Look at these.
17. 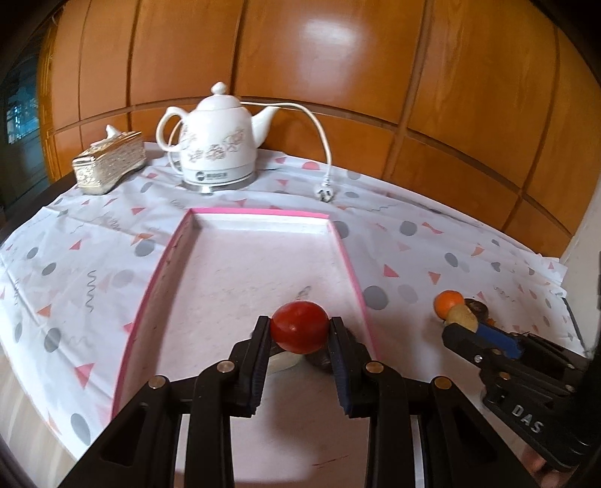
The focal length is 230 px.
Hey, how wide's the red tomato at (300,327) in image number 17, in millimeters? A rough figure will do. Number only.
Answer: 30
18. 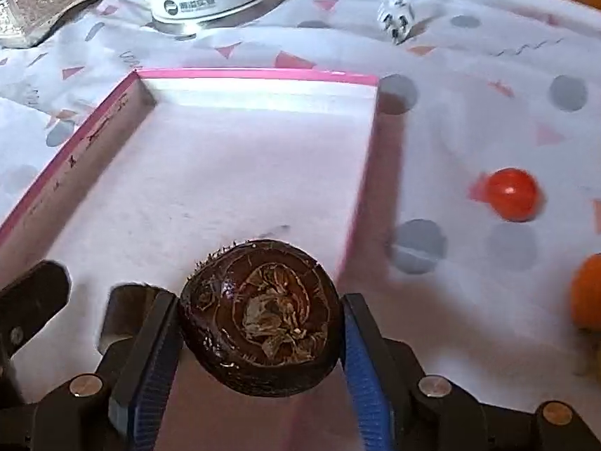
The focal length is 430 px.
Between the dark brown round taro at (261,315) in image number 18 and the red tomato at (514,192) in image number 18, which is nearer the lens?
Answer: dark brown round taro
